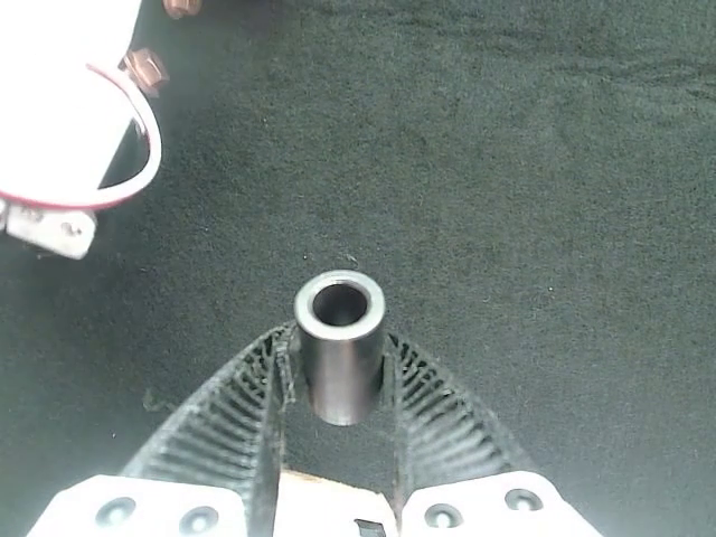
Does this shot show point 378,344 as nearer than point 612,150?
Yes

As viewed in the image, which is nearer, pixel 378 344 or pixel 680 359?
pixel 378 344

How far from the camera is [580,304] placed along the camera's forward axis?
0.764 ft

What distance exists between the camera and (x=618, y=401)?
235 millimetres

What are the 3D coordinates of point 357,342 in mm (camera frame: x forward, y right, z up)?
(108, -3, -16)

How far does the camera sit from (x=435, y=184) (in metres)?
0.227

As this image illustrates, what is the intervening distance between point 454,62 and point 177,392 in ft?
0.628

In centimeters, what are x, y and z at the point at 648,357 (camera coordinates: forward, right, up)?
(23.6, 12.9, -4.1)

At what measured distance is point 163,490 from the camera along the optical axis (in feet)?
0.251

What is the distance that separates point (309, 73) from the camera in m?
0.222

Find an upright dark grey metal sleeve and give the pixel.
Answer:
[338, 319]

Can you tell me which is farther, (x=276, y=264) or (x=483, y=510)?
(x=276, y=264)

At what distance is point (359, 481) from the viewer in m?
0.229

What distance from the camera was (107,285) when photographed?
0.220 metres

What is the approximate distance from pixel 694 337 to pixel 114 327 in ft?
0.865

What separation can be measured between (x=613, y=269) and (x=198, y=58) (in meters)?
0.208

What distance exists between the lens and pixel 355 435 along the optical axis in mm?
228

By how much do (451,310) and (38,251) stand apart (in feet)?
0.596
